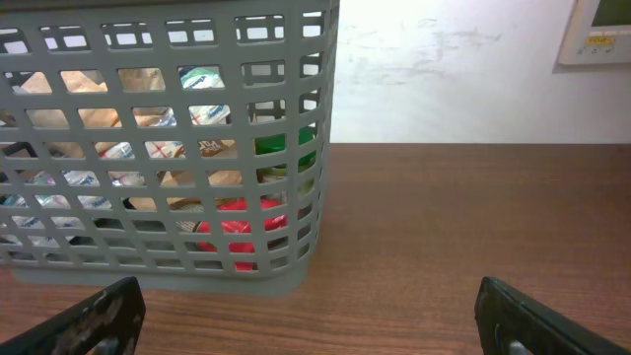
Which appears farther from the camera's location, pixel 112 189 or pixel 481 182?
pixel 481 182

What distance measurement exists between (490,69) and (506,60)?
0.026 meters

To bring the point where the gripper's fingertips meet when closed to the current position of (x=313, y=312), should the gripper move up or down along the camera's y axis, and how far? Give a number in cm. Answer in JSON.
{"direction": "down", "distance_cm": 8.9}

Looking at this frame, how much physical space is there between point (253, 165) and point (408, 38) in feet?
1.402

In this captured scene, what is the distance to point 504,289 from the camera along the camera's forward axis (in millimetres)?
79

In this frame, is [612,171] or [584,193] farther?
[612,171]

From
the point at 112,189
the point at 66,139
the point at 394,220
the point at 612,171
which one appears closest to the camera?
the point at 66,139

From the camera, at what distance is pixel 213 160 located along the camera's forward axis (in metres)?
0.212

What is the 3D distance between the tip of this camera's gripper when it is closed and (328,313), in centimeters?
21.4

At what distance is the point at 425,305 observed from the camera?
0.959ft

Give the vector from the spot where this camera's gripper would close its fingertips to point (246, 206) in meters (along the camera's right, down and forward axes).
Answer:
(-0.048, -0.013, 0.141)

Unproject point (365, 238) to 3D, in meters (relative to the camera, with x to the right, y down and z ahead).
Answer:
(0.062, 0.073, 0.378)

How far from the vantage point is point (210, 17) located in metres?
0.161

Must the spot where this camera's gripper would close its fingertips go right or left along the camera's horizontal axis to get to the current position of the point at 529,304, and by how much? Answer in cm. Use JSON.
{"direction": "right", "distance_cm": 4.9}

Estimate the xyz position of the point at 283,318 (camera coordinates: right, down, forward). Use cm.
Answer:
(-2.6, 12.7, 28.7)

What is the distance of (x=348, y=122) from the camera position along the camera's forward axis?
60.9 cm

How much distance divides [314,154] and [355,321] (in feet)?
0.504

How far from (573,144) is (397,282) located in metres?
0.496

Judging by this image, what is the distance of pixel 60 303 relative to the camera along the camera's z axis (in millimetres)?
312

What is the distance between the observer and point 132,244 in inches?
11.69

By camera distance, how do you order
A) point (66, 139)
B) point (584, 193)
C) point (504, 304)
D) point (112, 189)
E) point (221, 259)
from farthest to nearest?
point (584, 193) > point (221, 259) > point (112, 189) > point (66, 139) > point (504, 304)

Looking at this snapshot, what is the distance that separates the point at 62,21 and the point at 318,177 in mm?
183

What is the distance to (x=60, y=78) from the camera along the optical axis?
0.183 m

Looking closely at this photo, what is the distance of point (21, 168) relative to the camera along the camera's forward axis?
0.754 ft

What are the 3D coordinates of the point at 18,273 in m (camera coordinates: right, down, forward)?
(-0.305, 0.100, 0.328)

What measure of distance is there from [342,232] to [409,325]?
0.454 ft

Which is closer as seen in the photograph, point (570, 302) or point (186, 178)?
point (186, 178)
